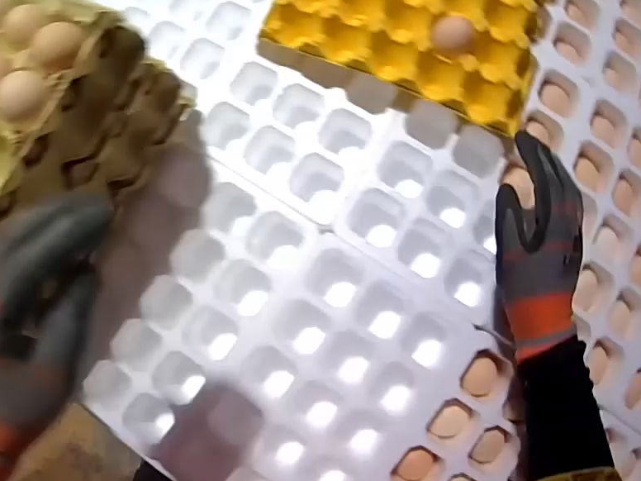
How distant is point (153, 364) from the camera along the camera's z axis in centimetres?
49.3

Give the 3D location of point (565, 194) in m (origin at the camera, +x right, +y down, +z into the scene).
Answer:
(0.203, -0.032, 0.380)

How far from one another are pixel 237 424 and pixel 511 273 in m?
0.291

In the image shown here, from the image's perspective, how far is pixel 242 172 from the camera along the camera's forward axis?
0.513 m

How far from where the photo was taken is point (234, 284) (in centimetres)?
54.2

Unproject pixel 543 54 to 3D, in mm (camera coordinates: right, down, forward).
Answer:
(265, -199, 515)

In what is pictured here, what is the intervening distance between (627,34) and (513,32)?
18.8cm

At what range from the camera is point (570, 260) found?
368 mm

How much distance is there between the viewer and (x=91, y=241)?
0.218m

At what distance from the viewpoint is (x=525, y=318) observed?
0.384 metres

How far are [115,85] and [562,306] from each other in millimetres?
397

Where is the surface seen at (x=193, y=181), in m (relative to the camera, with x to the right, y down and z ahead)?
(-0.132, -0.062, 0.518)

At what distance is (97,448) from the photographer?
1425mm

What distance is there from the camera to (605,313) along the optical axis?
0.493 meters

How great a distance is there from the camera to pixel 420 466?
0.496m

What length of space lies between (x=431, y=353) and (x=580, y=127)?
0.966 ft
